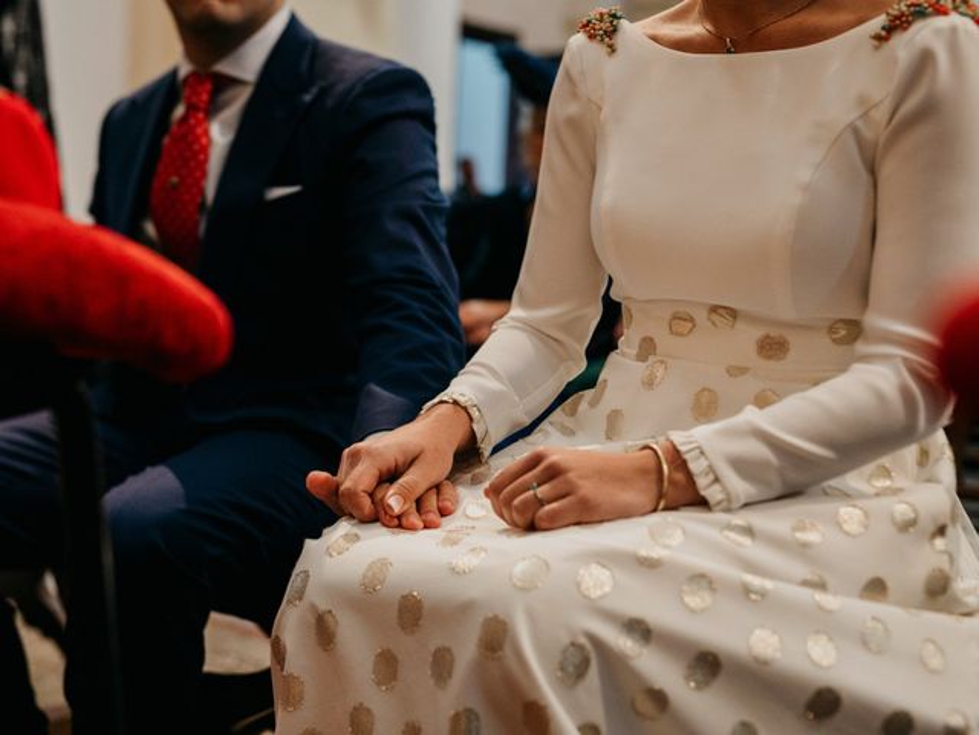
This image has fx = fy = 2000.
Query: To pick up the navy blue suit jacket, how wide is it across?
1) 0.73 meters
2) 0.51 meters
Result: 2)
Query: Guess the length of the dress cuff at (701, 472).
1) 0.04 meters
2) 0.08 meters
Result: 2)
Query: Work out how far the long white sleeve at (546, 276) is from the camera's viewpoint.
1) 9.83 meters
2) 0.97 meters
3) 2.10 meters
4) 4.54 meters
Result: 3)
